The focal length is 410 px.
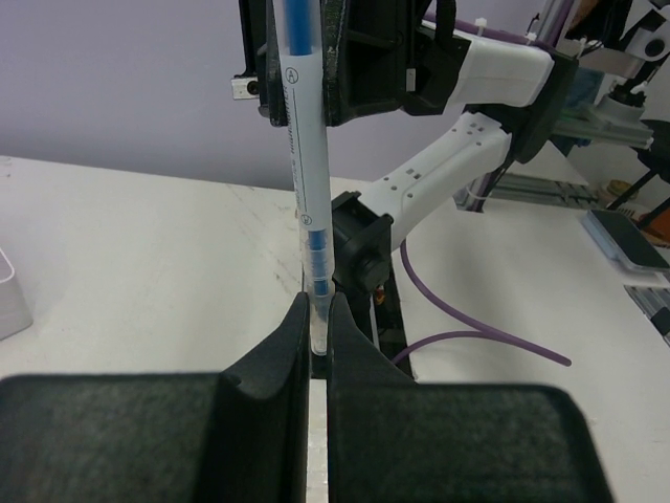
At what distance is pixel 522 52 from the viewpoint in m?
0.366

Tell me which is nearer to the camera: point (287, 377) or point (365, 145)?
point (287, 377)

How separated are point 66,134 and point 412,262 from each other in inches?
22.80

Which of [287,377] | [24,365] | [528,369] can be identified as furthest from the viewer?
[528,369]

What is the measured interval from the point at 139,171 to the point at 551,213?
2.467ft

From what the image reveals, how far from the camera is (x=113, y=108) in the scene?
619mm

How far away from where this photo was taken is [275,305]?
0.492 m

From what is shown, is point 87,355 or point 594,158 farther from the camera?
point 594,158

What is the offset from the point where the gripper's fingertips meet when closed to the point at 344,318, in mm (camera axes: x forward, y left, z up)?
(-31, -9, 6)

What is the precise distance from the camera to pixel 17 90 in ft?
1.955

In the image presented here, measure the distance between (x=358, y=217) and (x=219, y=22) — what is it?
1.198 ft

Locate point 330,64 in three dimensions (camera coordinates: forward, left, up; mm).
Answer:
(95, 3, 44)

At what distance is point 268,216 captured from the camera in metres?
0.620

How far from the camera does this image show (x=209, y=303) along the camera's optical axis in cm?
47.8

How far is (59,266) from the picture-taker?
0.479m

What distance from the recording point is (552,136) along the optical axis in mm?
1142

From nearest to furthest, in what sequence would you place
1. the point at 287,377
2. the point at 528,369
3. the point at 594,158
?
the point at 287,377 < the point at 528,369 < the point at 594,158

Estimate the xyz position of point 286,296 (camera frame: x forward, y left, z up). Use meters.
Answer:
(0.507, 0.068, -0.051)

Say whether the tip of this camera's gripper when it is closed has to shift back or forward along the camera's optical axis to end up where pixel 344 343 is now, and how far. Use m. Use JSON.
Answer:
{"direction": "back", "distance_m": 0.050}

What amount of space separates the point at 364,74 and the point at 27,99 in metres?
0.683

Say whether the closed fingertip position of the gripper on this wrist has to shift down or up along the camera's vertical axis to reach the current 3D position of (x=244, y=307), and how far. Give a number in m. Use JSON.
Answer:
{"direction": "down", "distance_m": 0.038}

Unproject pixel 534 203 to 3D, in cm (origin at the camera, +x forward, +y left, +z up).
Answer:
(79.6, -37.8, 9.9)

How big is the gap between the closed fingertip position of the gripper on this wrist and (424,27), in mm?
224

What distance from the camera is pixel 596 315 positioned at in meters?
0.581

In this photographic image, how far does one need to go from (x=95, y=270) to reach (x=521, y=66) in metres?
0.511

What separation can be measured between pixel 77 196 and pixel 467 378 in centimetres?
57.8

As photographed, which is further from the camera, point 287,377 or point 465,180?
point 465,180
